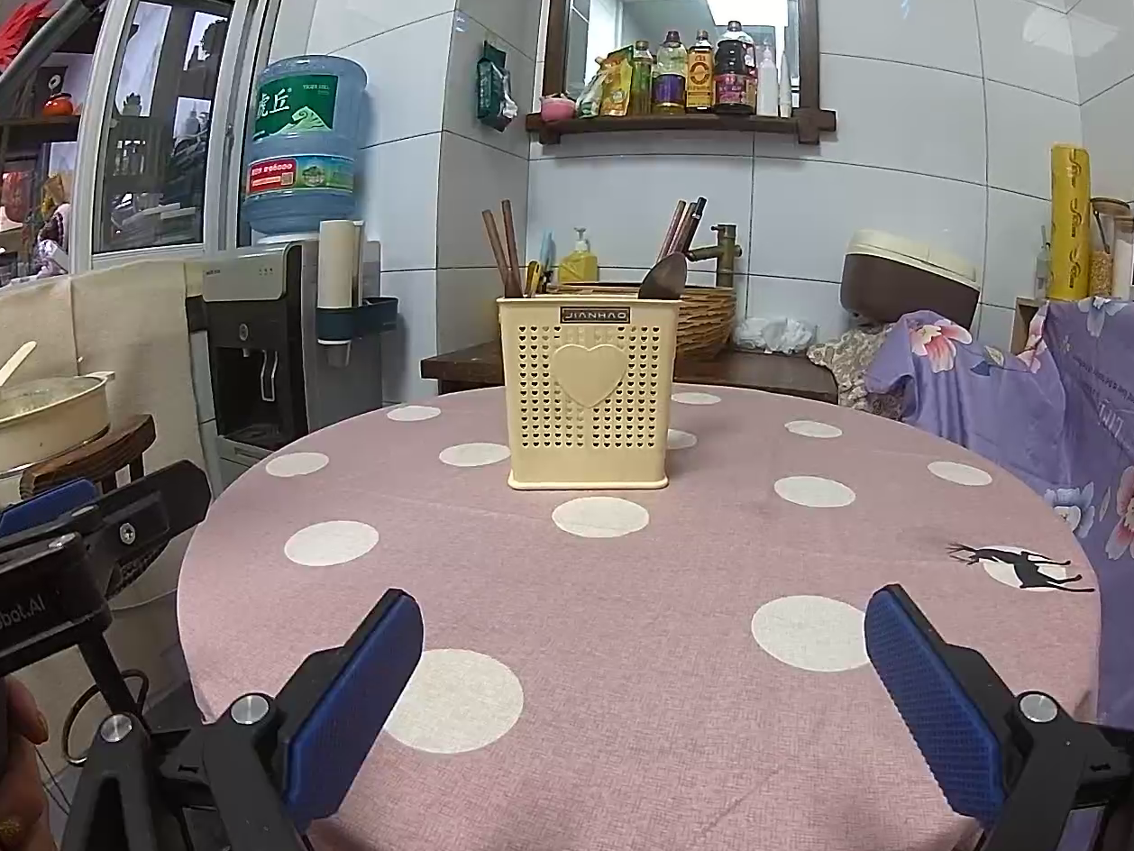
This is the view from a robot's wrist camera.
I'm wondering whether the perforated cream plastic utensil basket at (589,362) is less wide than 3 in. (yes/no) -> No
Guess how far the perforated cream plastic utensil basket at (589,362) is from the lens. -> Approximately 0.421 m
